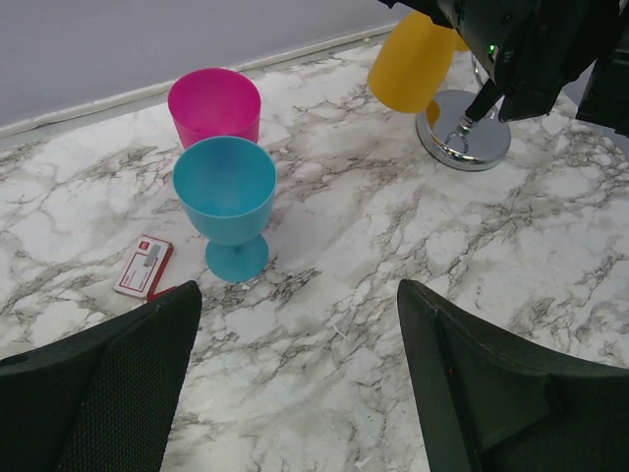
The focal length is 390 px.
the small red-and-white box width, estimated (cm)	4
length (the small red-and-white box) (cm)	7
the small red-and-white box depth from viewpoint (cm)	43
